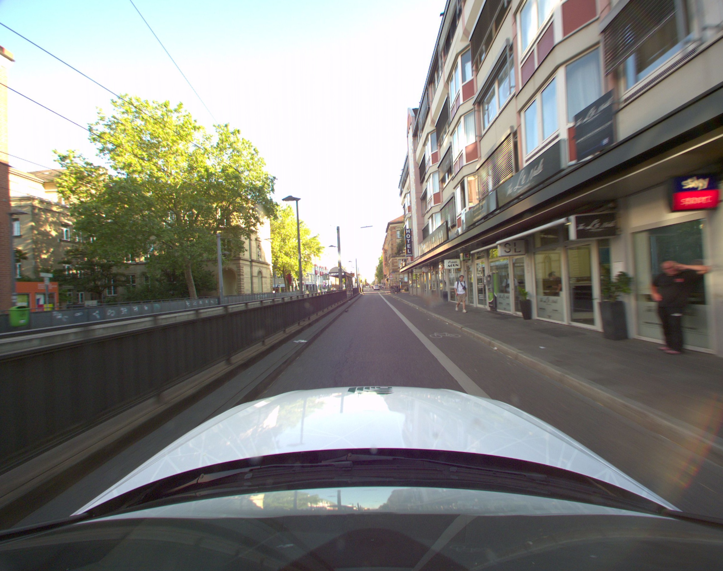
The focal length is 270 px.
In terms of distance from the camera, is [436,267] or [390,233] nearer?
[436,267]

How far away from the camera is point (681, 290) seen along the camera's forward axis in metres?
4.65

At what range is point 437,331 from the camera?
861 cm

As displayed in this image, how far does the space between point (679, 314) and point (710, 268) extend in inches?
37.9

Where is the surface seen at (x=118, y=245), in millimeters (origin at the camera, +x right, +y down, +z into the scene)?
(-20630, -3136, 22521)

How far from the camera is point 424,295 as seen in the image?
27697 mm

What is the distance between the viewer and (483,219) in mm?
10766

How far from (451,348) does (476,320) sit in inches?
163

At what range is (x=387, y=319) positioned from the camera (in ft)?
39.9

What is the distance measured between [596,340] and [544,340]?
0.98 metres

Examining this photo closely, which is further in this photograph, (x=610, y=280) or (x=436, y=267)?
(x=436, y=267)

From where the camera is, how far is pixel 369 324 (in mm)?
10876

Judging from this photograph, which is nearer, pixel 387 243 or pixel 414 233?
pixel 414 233

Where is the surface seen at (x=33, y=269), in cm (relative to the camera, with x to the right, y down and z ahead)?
(-3763, -158, 3059)

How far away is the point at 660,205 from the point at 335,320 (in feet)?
34.5

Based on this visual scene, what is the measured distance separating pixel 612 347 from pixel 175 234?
99.1 feet

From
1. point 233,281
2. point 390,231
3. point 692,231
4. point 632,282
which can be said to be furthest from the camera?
point 390,231

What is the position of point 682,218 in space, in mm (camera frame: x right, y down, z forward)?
(5437, -1114, 4654)

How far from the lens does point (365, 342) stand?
24.1ft

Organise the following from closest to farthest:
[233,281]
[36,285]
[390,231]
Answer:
[36,285] < [233,281] < [390,231]

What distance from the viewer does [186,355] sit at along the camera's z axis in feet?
11.3

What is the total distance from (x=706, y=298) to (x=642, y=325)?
1.30m

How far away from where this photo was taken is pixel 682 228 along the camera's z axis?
4.70 m
